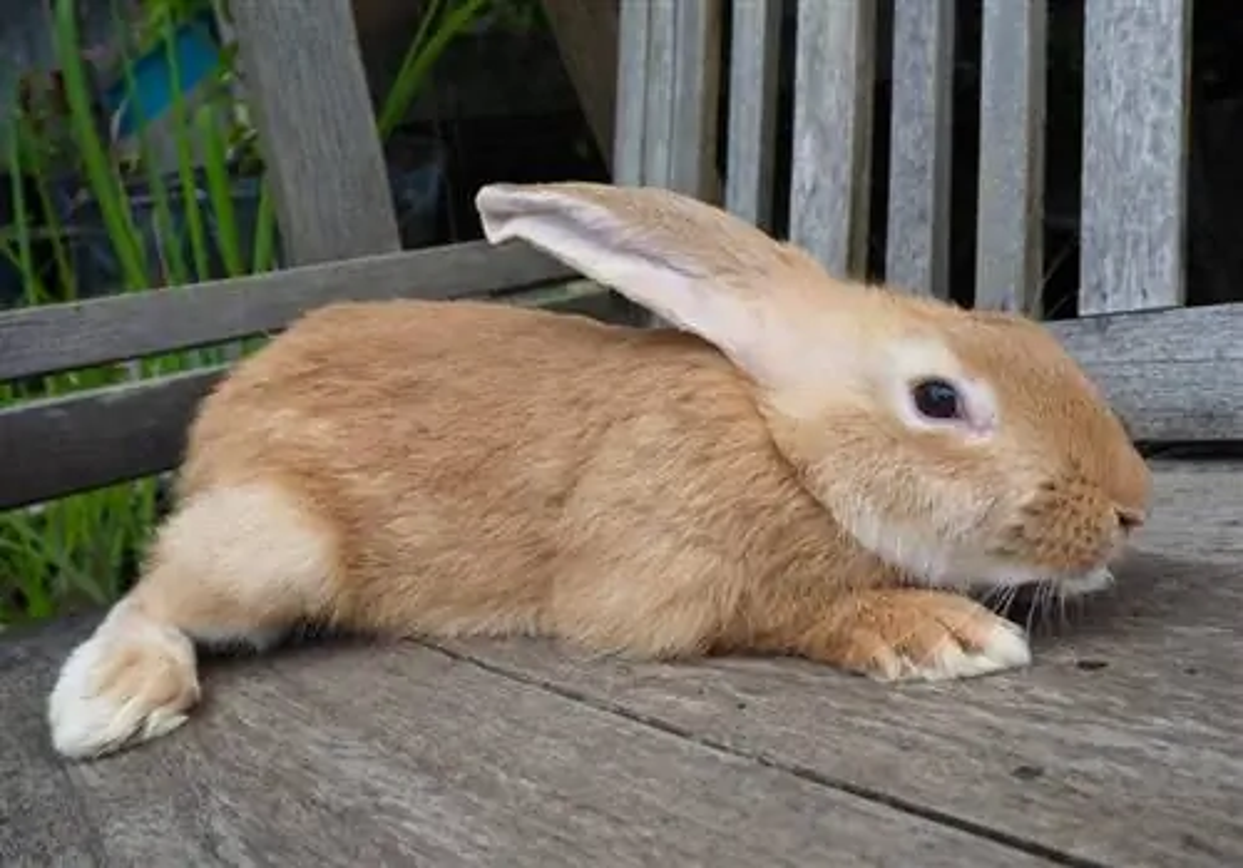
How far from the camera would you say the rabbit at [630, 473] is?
109.7 centimetres
